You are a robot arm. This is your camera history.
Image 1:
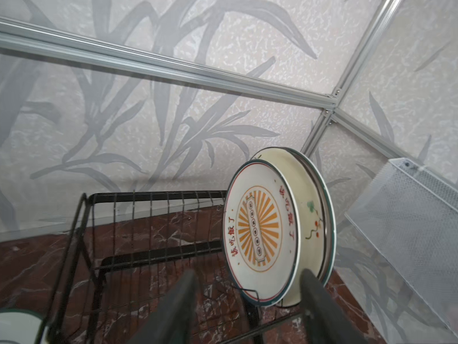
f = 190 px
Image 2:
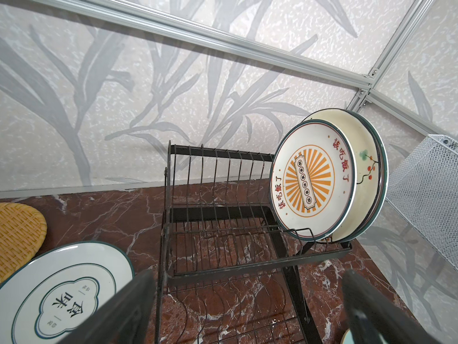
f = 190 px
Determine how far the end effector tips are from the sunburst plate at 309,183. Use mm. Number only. 246
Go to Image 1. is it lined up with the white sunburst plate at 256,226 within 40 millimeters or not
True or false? false
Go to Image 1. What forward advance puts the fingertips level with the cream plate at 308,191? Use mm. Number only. 125
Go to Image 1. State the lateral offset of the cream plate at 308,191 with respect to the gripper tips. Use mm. right 69
